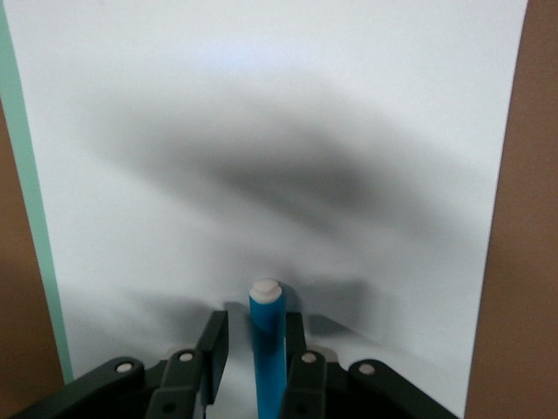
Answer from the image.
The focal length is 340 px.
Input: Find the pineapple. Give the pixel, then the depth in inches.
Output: Can't see any pineapple
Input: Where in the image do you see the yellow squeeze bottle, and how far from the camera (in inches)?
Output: Not in this picture
